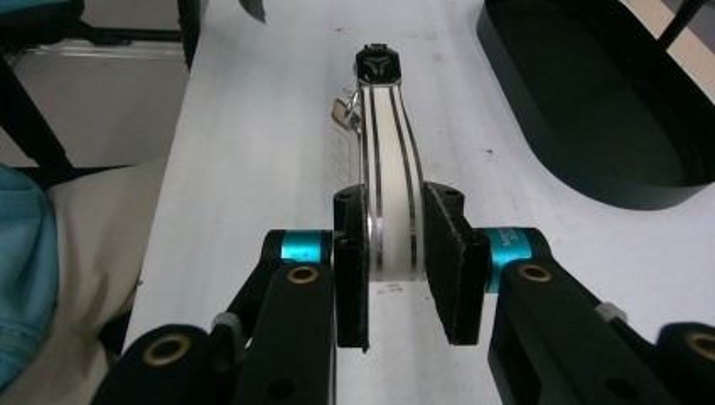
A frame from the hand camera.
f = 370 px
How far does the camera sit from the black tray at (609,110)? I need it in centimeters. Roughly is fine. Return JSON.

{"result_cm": 34}

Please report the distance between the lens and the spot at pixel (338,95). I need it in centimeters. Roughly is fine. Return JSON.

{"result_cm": 34}

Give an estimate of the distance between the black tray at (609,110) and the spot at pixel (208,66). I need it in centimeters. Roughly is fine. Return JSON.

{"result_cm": 39}

